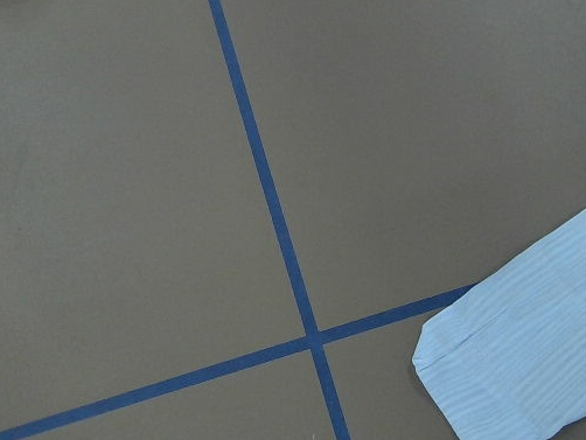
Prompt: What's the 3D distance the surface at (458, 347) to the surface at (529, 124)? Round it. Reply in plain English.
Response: I get 7in.

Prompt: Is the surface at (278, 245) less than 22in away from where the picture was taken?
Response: Yes

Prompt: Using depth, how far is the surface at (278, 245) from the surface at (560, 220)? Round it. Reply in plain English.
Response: I'd say 9in.

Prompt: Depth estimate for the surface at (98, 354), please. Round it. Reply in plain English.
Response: Around 17in.

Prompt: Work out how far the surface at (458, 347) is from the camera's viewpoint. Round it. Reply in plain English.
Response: I'd say 15in.

